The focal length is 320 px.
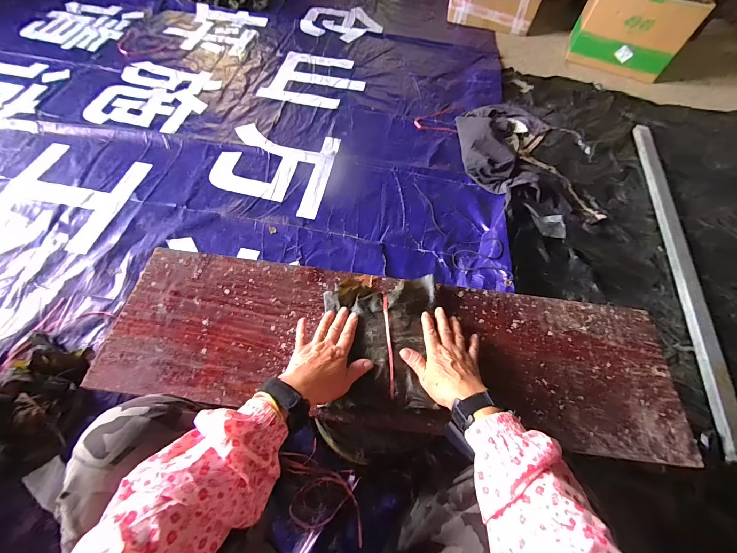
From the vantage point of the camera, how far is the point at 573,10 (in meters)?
2.017

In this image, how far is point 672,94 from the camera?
160.5 cm

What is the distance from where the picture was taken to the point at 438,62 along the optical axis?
5.160 feet

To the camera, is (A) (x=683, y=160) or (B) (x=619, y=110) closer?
(A) (x=683, y=160)

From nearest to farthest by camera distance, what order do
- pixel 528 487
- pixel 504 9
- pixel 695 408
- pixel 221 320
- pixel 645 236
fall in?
pixel 528 487 < pixel 221 320 < pixel 695 408 < pixel 645 236 < pixel 504 9

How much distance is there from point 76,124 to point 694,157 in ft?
7.787

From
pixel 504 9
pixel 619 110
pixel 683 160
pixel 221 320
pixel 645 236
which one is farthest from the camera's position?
pixel 504 9

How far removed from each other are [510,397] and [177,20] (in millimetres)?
2160

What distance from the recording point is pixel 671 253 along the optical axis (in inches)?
42.99

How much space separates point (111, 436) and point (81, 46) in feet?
6.311

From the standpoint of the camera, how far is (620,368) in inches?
20.92

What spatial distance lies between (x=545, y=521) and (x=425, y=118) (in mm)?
1418

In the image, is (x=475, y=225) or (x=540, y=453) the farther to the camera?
(x=475, y=225)

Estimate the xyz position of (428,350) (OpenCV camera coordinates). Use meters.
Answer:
(0.090, 0.112, 0.490)

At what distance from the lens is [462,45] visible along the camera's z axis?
1.695 metres

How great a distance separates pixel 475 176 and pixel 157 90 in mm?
1333

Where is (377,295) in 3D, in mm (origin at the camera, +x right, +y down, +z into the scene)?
(15, 33, 545)

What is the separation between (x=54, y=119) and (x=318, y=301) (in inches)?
54.16

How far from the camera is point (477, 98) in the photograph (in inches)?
57.39

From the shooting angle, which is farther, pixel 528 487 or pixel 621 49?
pixel 621 49

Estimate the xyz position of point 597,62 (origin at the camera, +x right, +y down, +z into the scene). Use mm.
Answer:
(1162, -1086, 1641)

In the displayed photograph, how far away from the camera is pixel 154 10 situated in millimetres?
1601

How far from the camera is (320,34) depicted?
165.7cm
